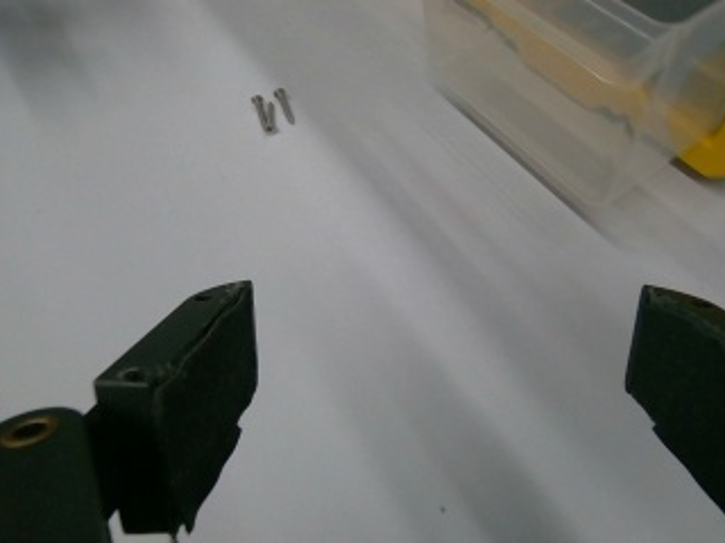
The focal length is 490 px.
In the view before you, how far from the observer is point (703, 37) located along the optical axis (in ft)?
0.476

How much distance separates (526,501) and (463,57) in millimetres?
190

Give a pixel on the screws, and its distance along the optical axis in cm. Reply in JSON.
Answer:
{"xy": [268, 121], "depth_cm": 27.6}

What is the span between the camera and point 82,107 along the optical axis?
311mm

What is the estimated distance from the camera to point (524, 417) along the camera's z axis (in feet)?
0.574

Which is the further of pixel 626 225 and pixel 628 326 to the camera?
pixel 626 225

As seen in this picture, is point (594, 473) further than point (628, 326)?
No

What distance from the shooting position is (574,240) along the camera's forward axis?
206mm

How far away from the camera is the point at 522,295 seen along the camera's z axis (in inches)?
7.80

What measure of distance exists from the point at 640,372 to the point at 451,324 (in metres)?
0.110

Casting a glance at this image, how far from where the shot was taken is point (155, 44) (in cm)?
33.2

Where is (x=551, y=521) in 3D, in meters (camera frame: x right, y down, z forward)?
(0.062, 0.082, 0.157)

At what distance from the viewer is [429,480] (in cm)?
17.1

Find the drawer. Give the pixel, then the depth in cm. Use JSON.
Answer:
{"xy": [596, 102], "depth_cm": 17.1}

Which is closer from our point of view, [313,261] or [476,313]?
[476,313]

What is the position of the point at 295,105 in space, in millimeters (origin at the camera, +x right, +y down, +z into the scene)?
(-37, -93, 279)

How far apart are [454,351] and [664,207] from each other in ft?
0.374

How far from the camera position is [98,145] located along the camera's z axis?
0.291 m

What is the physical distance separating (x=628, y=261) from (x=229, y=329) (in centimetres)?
17.5
